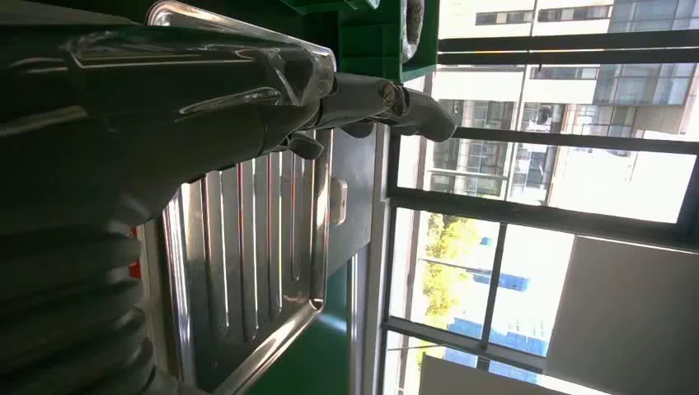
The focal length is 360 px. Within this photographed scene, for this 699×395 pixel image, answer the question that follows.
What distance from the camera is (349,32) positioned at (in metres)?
0.473

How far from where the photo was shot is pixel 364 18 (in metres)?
0.459

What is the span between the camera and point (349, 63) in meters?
0.488
